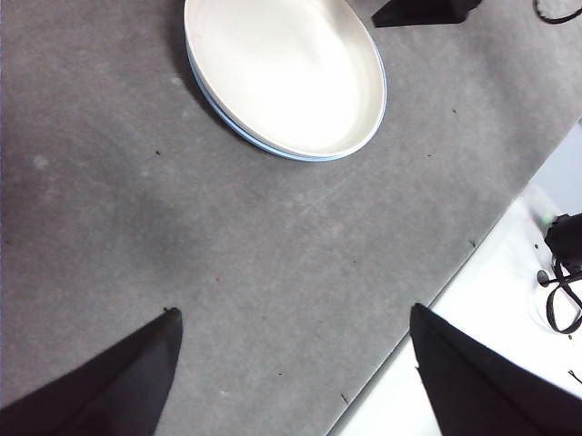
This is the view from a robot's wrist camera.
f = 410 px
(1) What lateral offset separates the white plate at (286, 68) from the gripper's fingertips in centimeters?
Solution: About 1.2 cm to the left.
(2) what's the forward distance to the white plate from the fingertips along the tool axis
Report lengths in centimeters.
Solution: 32.0 cm in the pointing direction.
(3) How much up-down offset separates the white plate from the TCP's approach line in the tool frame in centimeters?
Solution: Nudge it 6.7 cm up.
